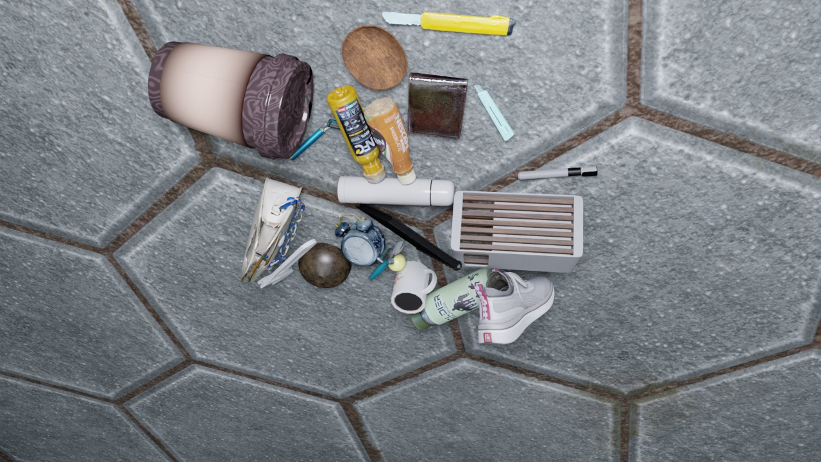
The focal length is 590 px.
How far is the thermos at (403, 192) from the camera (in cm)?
113.9
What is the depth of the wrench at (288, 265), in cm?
126.9
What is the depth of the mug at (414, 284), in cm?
128.9
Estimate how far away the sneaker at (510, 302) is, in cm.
118.7
